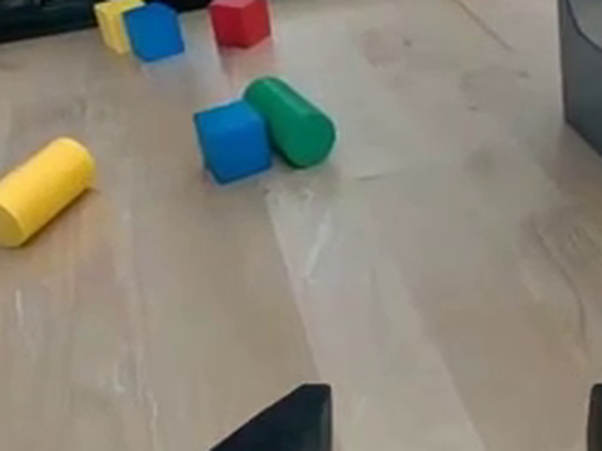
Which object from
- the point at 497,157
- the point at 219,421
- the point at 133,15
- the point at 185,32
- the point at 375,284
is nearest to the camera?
the point at 219,421

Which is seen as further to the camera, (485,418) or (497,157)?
(497,157)

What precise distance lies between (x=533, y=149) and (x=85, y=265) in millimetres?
237

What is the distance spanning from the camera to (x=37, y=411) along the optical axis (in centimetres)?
30.2

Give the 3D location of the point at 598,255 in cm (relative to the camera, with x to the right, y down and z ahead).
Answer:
(13.2, 1.3, 33.1)

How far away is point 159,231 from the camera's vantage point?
39.4cm

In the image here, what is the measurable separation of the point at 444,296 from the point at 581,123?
0.15 meters

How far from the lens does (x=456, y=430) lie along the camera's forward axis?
0.26 metres

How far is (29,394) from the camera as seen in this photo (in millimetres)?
311

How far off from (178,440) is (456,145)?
0.23m

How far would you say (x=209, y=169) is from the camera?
42.4 cm

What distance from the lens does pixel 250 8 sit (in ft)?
1.88

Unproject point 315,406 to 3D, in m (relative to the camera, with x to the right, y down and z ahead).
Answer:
(0.002, 0.022, 0.095)

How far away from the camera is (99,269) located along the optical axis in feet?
1.23

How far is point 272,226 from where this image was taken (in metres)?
0.38

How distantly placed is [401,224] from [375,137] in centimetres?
8.9

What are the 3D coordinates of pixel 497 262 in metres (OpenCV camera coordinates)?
(0.087, 0.016, 0.336)

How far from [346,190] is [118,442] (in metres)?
0.18

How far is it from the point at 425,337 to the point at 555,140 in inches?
6.67

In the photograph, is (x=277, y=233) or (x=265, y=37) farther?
(x=265, y=37)

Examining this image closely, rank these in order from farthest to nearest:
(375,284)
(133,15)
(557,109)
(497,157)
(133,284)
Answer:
1. (133,15)
2. (557,109)
3. (497,157)
4. (133,284)
5. (375,284)

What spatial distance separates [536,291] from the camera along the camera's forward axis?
1.042 ft

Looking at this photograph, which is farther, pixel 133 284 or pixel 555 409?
pixel 133 284
